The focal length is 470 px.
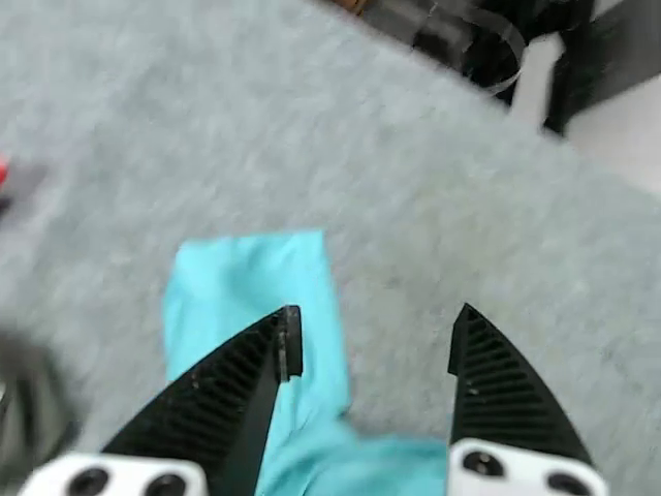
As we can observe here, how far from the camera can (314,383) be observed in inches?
11.06

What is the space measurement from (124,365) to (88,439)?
0.040 metres

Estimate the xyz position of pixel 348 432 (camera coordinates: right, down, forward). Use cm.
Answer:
(1.8, 11.2, 28.0)

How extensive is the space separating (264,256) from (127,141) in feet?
0.346

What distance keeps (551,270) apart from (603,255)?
0.158ft

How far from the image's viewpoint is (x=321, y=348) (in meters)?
0.285

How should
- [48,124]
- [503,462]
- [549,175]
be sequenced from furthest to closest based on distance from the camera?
[549,175] > [48,124] > [503,462]

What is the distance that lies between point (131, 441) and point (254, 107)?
25.1 cm

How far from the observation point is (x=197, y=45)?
0.300 meters

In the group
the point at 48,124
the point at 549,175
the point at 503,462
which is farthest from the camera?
the point at 549,175

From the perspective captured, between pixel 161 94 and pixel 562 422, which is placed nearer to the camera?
pixel 562 422

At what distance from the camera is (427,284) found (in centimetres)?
30.8

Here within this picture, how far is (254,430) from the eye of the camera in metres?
0.098

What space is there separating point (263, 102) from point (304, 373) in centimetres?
17.3

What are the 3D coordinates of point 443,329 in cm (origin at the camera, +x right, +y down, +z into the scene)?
(8.1, 5.6, 30.6)

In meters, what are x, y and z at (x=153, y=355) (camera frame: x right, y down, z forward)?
(-0.092, 0.063, 0.261)

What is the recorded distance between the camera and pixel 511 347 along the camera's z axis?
111 mm

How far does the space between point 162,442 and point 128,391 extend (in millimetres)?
193

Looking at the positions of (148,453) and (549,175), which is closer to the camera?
(148,453)

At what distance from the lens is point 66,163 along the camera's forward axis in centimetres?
26.7

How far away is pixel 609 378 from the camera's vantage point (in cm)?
32.9

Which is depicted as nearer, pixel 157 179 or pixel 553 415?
pixel 553 415

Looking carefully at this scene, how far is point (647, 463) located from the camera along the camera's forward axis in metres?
0.325
